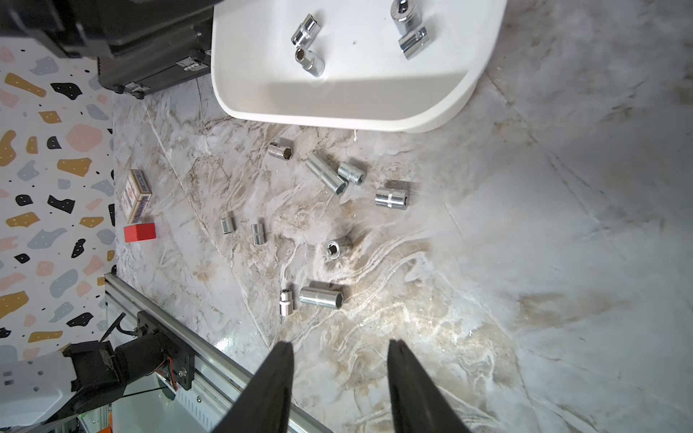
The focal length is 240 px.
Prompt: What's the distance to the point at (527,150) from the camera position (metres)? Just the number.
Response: 0.170

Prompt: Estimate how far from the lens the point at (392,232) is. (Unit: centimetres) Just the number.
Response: 22.4

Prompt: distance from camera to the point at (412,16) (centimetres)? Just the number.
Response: 18.5

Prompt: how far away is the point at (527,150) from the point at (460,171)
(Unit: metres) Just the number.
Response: 0.044

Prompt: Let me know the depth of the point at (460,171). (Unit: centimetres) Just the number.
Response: 19.2

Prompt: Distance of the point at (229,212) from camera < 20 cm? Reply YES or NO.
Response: NO

